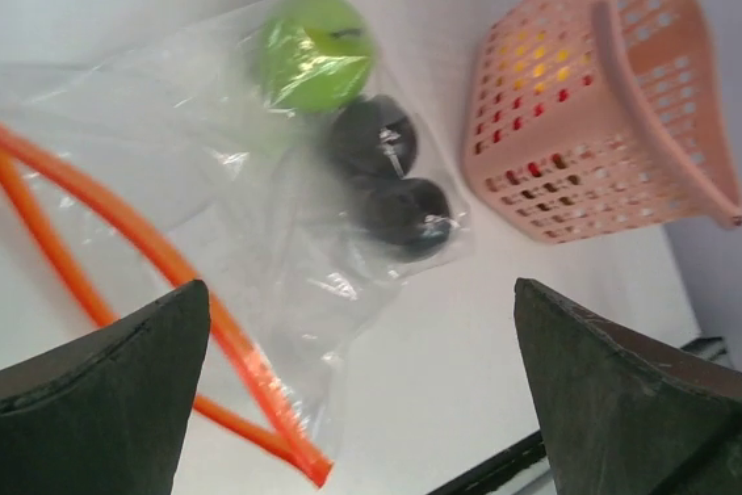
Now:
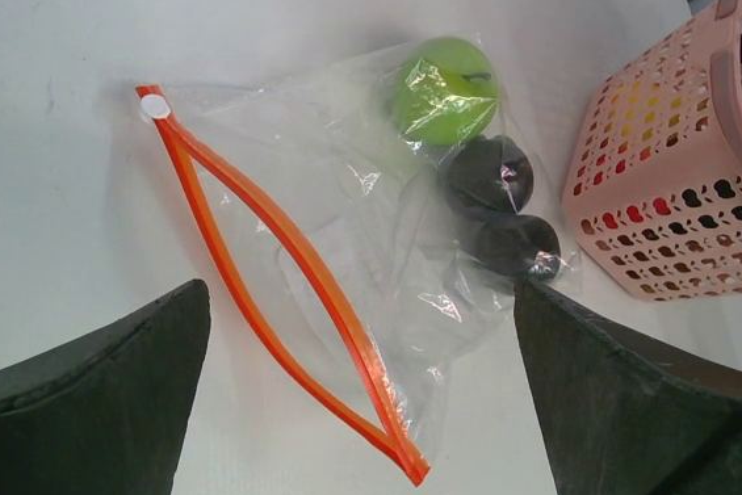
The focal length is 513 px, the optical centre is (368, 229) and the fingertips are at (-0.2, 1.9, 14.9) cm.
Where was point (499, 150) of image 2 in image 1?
[377, 113]
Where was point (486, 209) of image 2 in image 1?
[371, 176]
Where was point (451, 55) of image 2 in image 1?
[316, 12]
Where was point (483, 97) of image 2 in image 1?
[356, 56]
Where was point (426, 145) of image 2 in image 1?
[299, 113]
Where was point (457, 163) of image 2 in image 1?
[336, 129]
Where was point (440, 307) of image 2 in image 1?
[332, 287]
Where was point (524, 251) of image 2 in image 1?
[414, 217]
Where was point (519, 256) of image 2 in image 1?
[410, 223]
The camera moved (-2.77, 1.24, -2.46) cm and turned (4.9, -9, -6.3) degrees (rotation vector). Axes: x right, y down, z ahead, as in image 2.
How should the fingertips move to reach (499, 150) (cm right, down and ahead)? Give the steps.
In image 1: (377, 113)
Lens distortion: small
Without the rotation = (377, 113) rotated by (-4.9, 9, 6.3) degrees = (468, 163)
Parallax in x = 468 - 499 = -31 px
Pixels from centre = 468 - 368 = 100 px
Depth = (focal length * move right - pixels from centre * move ahead) / parallax = (513 * (-2.77) - 100 * (-2.46)) / (-31) = (-1421.01 - (-246)) / (-31) = -1175.01 / (-31) = 37.9 cm
Right of the camera = (x - centre x) * depth / focal length = (499 - 368) * 37.9 / 513 = 9.7 cm
Down from the camera = (y - centre y) * depth / focal length = (150 - 229) * 37.9 / 513 = -5.8 cm
Offset = (right, down, depth) - fingertips = (9.7, -5.8, 37.9) - (-0.2, 1.9, 14.9) = (9.9, -7.7, 23.0) cm
Between the fingers? no
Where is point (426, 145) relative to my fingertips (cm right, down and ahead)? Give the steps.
In image 1: (299, 113)
Lens distortion: small
Without the rotation = (299, 113) rotated by (-4.9, 9, 6.3) degrees = (391, 157)
Parallax in x = 391 - 426 = -35 px
Pixels from centre = 391 - 368 = 23 px
Depth = (focal length * move right - pixels from centre * move ahead) / parallax = (513 * (-2.77) - 23 * (-2.46)) / (-35) = (-1421.01 - (-56.58)) / (-35) = -1364.43 / (-35) = 39.0 cm
Right of the camera = (x - centre x) * depth / focal length = (426 - 368) * 39.0 / 513 = 4.4 cm
Down from the camera = (y - centre y) * depth / focal length = (145 - 229) * 39.0 / 513 = -6.4 cm
Offset = (right, down, depth) - fingertips = (4.4, -6.4, 39.0) - (-0.2, 1.9, 14.9) = (4.6, -8.3, 24.1) cm
Between the fingers? no
